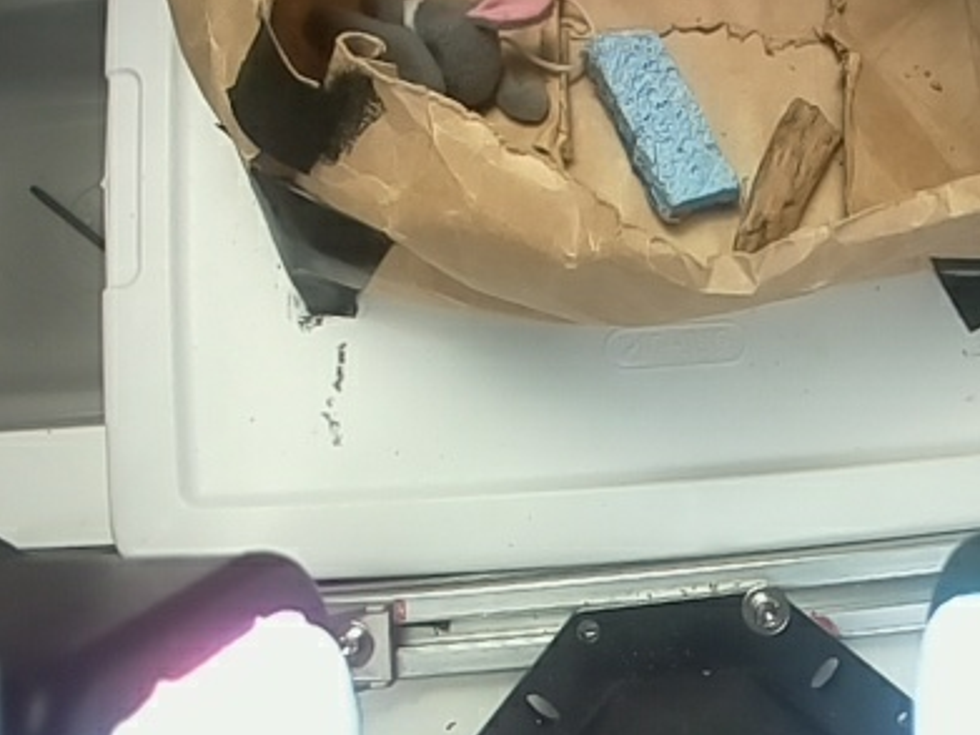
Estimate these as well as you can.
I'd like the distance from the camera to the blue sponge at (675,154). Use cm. Somewhere near 27.9 centimeters.
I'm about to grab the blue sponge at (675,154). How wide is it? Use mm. Maybe 28 millimeters.
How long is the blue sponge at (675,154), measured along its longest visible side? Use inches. Looks like 2.6 inches.
